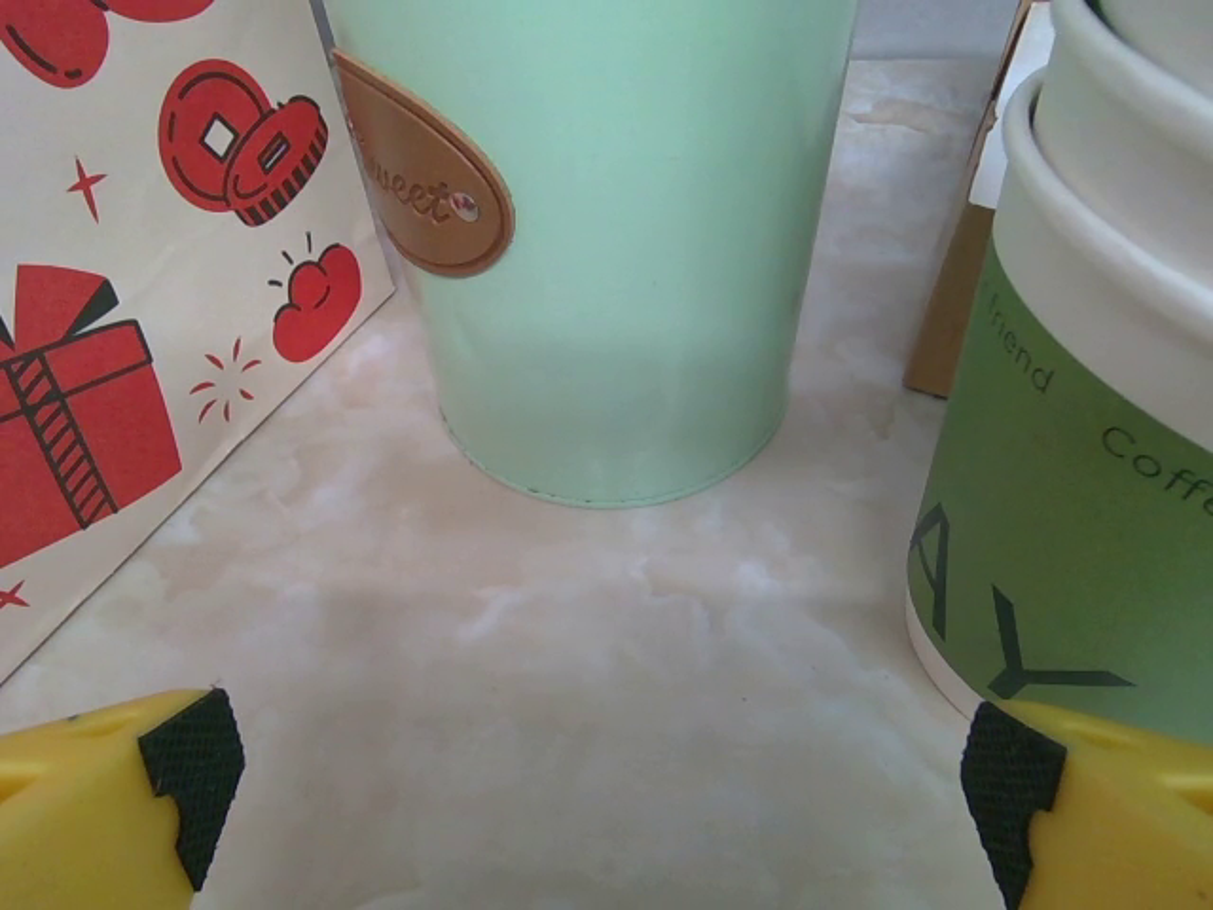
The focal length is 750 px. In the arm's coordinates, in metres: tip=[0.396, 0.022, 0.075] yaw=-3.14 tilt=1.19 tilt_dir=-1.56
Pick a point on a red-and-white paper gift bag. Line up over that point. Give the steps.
Red-and-white paper gift bag: at (192, 254)
Spot straight below the gripper: (605, 863)
Offset right in the image ≈ -0.100 m
Offset up in the image ≈ 0.119 m
Image right, in the arm's axes = (cos(yaw), sin(yaw)) = (cos(-3.14), sin(-3.14)) = (-1.000, -0.002)
Image up, in the arm's axes = (-sin(yaw), cos(yaw)) = (0.002, -1.000)
Move = offset right × image right + offset up × image up = -0.100 × (-1.000, -0.002) + 0.119 × (0.002, -1.000) = (0.100, -0.119) m
Target = tip + move = (0.396, 0.022) + (0.100, -0.119) = (0.496, -0.097) m
Length of the move = √(0.100² + (-0.119)²) = 0.155 m
Lined up before moving (within 0.02 m)? 0.155 ≥ 0.02, so no
